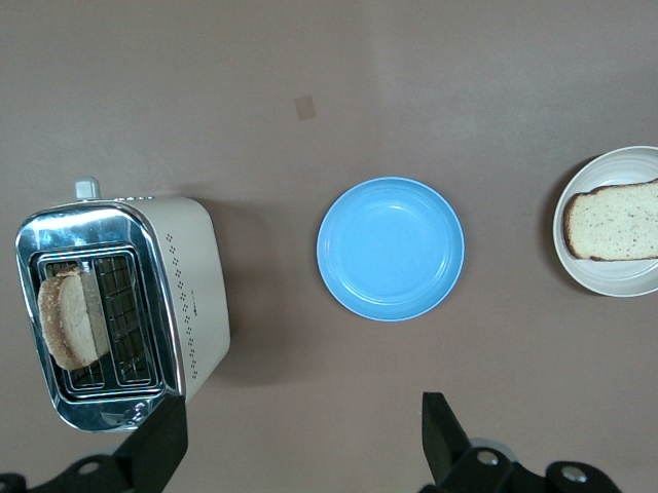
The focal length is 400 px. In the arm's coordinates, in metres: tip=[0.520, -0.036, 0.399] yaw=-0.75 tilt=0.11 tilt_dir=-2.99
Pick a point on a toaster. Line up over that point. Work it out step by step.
Toaster: pixel (149, 252)
Going straight down, the gripper lands at: (344, 245)
Offset right in the picture ≈ -0.188 m
Offset up in the picture ≈ 0.023 m
Picture right, in the arm's axes = (cos(yaw), sin(yaw)) = (cos(-0.75), sin(-0.75)) = (0.732, -0.682)
Picture up, in the arm's axes = (-sin(yaw), cos(yaw)) = (0.682, 0.732)
Move = offset right * picture right + offset up * picture up = -0.188 * (0.732, -0.682) + 0.023 * (0.682, 0.732) = (-0.122, 0.145) m
New position = tip + move = (0.520, -0.036) + (-0.122, 0.145) = (0.398, 0.109) m
Length of the move = sqrt((-0.122)^2 + 0.145^2) = 0.189 m
Lined up already (within 0.02 m)? 0.189 >= 0.02, so no
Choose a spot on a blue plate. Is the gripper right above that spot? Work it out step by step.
Blue plate: pixel (392, 236)
Going straight down, the gripper lands at: (344, 245)
Offset right in the picture ≈ 0.065 m
Offset up in the picture ≈ 0.010 m
Picture right, in the arm's axes = (cos(yaw), sin(yaw)) = (cos(-0.75), sin(-0.75)) = (0.732, -0.682)
Picture up, in the arm's axes = (-sin(yaw), cos(yaw)) = (0.682, 0.732)
Move = offset right * picture right + offset up * picture up = 0.065 * (0.732, -0.682) + 0.010 * (0.682, 0.732) = (0.054, -0.037) m
New position = tip + move = (0.520, -0.036) + (0.054, -0.037) = (0.574, -0.073) m
Length of the move = sqrt(0.054^2 + (-0.037)^2) = 0.065 m
Lined up (within 0.02 m)? 0.065 >= 0.02, so no
